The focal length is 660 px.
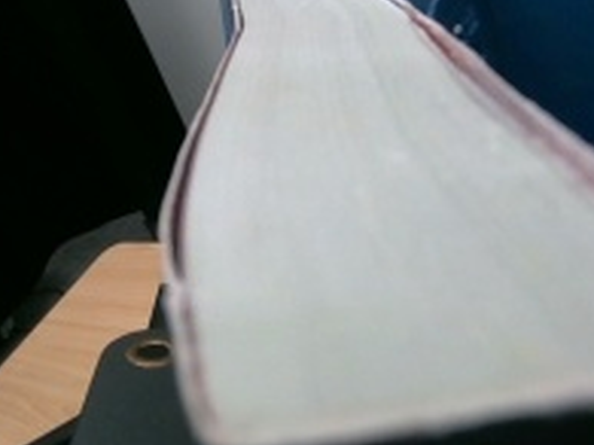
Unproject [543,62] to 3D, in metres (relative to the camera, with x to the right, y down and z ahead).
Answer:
(0.132, -0.086, 0.361)

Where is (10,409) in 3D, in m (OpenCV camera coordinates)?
(-0.279, 0.182, 0.631)

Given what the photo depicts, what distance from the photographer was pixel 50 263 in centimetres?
190.4

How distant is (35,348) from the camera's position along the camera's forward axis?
70.2 cm

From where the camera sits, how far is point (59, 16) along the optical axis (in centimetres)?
154.1

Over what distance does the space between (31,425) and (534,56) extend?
52.4 centimetres

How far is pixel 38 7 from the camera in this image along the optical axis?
1.527 m

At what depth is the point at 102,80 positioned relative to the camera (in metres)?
1.640

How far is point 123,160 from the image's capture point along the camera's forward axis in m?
1.739

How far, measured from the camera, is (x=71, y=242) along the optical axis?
1950mm

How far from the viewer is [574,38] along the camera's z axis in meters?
0.346

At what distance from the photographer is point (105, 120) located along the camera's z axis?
5.489ft

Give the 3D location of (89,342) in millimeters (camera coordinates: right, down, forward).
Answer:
(-214, 124, 673)
